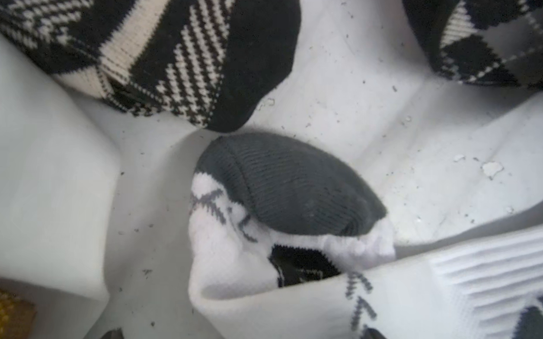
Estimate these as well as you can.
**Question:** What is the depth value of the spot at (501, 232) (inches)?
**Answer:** 5.6 inches

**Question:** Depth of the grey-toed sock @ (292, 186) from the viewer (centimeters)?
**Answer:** 10.4 centimeters

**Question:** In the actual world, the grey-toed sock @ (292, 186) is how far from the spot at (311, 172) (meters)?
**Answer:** 0.009 meters

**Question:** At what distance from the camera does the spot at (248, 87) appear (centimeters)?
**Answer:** 9.7 centimeters

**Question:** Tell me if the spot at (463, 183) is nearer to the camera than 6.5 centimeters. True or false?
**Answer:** false

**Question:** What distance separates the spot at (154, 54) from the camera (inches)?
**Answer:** 3.5 inches

